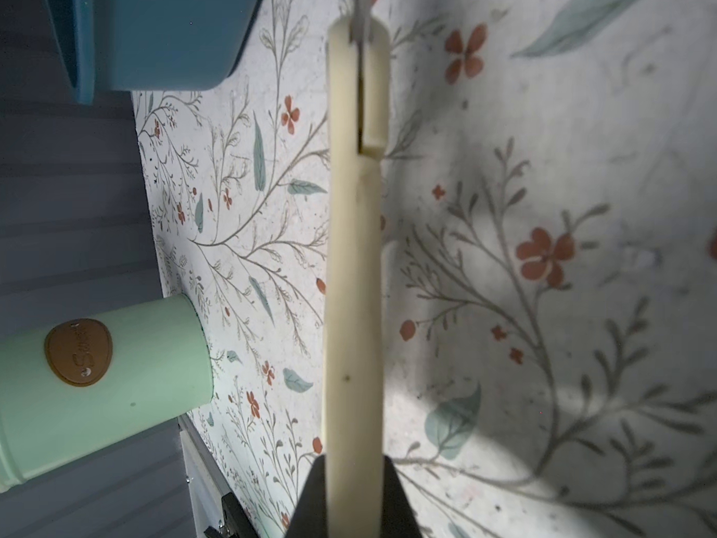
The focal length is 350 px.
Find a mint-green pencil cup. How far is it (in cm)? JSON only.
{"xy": [47, 393], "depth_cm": 24.2}
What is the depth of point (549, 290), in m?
0.081
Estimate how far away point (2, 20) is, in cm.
32.4
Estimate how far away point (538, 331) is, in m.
0.084
